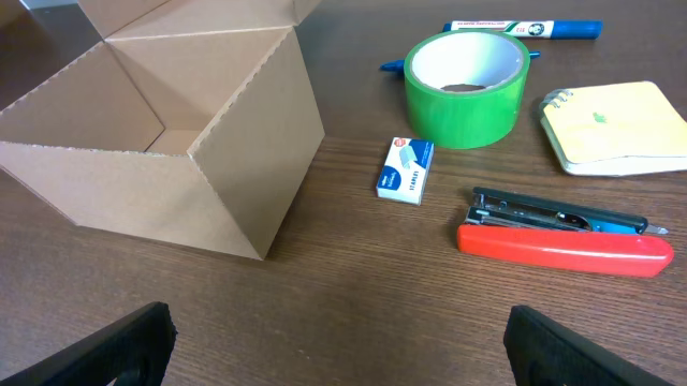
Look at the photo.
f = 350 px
**Which side edge of the image is the yellow notepad not nearer to than the tape roll, right or left?**
left

**As the wrist camera sees it, which direction, right or left, takes the gripper away from contact with the red stapler?**
left

**A bar sliding in from the left side of the image would reach which one last, the yellow notepad or the tape roll?**
the yellow notepad

**Where would the red stapler land, top or bottom, once the image is given a quarter-turn counterclockwise?**
top

